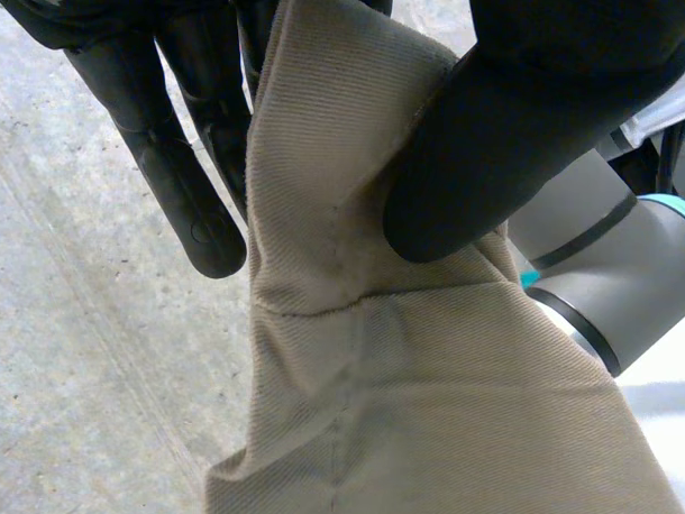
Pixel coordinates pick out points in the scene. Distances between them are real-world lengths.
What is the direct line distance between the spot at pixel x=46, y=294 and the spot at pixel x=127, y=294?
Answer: 11.0 cm.
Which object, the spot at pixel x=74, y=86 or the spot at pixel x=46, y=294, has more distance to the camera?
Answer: The spot at pixel x=74, y=86.
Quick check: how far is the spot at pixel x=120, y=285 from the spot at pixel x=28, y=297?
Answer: 12.3 cm.
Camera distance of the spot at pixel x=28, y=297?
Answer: 62.4 cm.
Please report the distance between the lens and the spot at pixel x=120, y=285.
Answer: 69.6 cm.
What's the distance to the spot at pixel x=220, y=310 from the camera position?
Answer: 77.5 cm.
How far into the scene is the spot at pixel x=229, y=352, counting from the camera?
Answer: 76.4 cm.
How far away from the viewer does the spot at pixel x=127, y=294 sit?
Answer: 69.9 cm.
